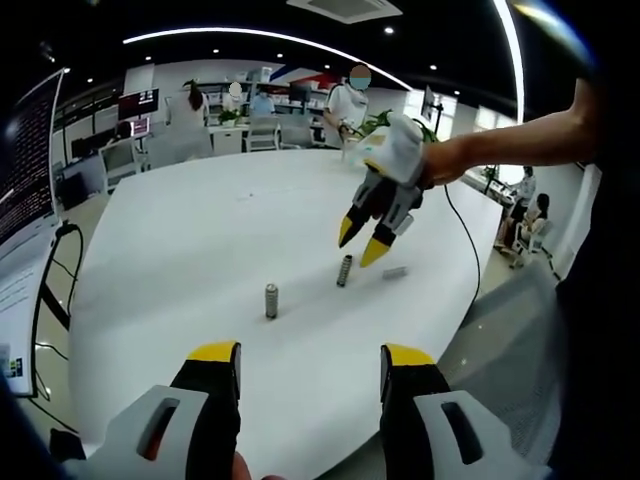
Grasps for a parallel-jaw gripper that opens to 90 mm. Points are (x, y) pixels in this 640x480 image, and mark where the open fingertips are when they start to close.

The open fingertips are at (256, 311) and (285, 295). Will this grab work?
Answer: Yes

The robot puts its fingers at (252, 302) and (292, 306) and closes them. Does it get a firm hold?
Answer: Yes

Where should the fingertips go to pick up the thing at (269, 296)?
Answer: [[263, 295], [282, 312]]

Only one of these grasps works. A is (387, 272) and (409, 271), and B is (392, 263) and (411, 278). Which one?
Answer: B

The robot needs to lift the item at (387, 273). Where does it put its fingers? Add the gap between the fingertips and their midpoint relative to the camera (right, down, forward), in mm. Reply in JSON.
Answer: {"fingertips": [[378, 266], [412, 278]], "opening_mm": 71, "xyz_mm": [153, 44, 378]}

